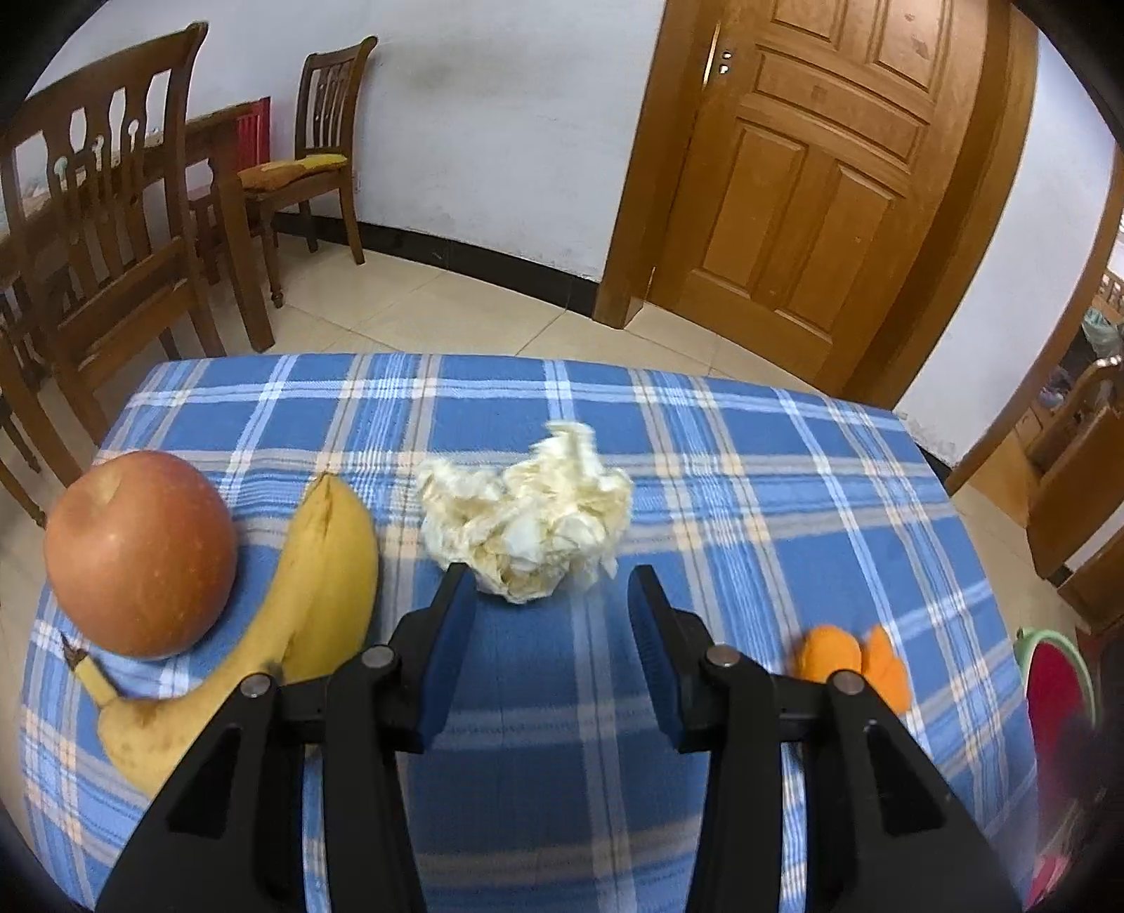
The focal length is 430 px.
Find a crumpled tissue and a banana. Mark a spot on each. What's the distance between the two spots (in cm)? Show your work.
Crumpled tissue: at (527, 513), depth ≈ 12.4 cm
Banana: at (310, 590), depth ≈ 10.1 cm
Difference in the image plane ≈ 6.3 cm
Depth difference = 12.4 − 10.1 = 2.3 cm
Total distance = √(difference in the image plane² + depth difference²) = √(6.3² + 2.3²) = 6.7 cm
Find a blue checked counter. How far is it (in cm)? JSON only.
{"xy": [738, 492], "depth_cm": 19.0}
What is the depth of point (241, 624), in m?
0.113
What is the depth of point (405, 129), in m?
1.071
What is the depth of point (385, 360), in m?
0.211
